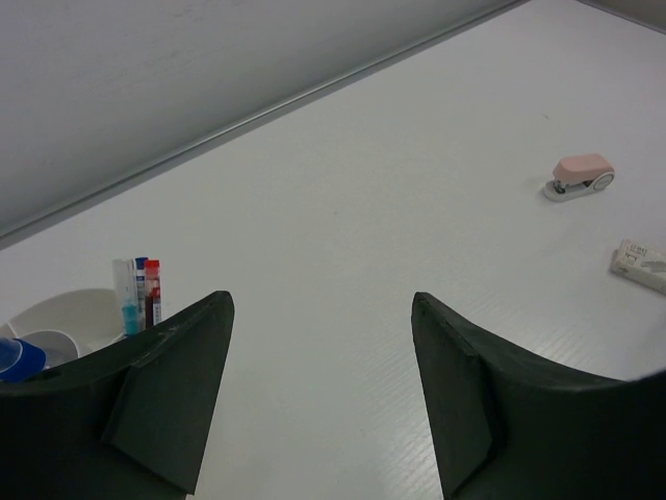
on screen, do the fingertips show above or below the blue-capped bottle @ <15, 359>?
Above
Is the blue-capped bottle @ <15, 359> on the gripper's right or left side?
Left
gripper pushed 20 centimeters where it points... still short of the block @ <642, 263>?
No
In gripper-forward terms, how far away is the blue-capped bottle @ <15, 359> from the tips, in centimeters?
Approximately 1.1 centimeters
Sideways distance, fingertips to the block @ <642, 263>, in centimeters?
Right 27.4 centimeters
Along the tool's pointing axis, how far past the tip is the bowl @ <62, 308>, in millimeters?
Approximately 69 millimeters
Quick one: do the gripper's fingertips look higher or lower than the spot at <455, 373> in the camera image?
Higher
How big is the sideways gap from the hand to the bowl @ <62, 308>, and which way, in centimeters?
Left 18.7 centimeters
